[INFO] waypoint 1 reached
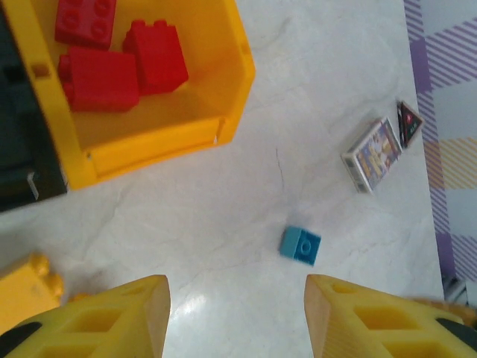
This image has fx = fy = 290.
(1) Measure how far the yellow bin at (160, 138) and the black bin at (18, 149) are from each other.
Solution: Around 3.0 inches
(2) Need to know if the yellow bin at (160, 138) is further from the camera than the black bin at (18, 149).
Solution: Yes
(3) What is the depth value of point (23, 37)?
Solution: Around 4.8 inches
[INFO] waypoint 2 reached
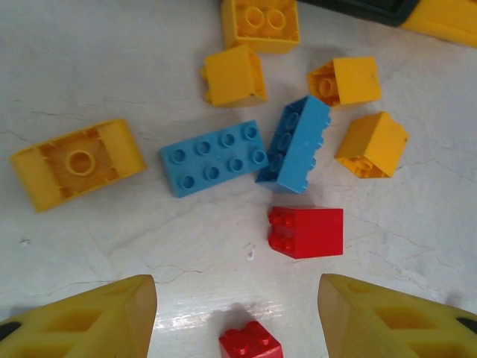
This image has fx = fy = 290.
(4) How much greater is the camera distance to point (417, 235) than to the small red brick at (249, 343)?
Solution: Around 3.4 inches
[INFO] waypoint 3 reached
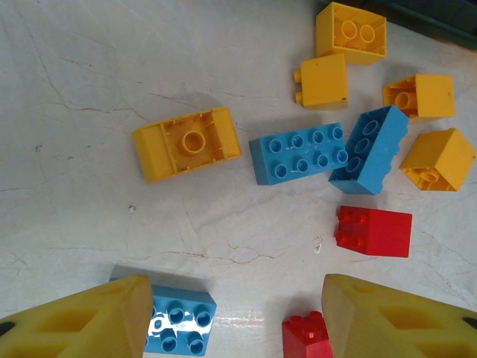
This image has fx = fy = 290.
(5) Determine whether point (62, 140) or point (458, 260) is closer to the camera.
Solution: Point (62, 140)
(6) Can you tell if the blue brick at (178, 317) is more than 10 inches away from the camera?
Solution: No
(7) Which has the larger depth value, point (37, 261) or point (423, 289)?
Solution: Point (423, 289)
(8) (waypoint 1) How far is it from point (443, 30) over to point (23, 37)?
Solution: Around 22.4 inches
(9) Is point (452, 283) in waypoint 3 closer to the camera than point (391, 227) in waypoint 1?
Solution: Yes
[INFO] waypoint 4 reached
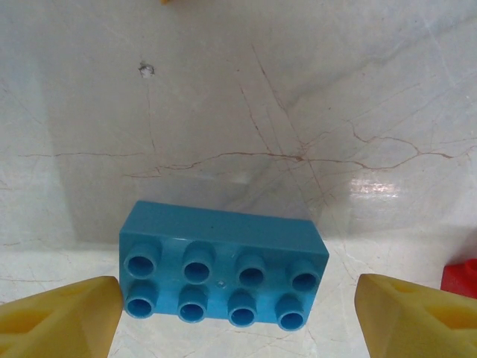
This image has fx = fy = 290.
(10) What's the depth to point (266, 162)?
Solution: Around 3.8 inches
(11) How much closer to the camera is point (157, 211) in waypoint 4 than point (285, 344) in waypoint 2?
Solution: 4.7 inches
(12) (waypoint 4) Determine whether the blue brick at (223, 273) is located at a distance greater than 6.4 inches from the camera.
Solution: No
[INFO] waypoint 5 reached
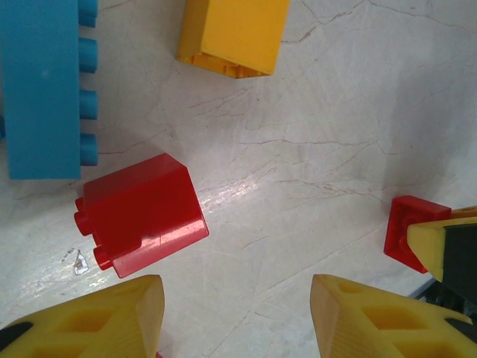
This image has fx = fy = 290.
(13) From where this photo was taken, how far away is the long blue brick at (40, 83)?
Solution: Around 3.3 inches
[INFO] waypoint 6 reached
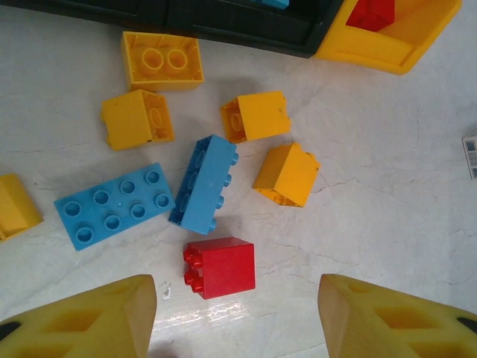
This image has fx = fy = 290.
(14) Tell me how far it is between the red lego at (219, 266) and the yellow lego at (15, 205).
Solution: Around 4.8 inches
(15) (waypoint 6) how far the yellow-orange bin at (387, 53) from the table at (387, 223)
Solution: Around 6.8 inches
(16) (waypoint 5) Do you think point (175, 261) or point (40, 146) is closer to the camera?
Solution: Point (40, 146)
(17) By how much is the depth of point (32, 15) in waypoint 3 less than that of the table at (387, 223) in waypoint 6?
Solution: 6.0 inches
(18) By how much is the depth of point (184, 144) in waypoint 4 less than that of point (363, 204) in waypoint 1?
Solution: 11.0 inches
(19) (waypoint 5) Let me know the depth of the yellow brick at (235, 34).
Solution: Around 4.2 inches
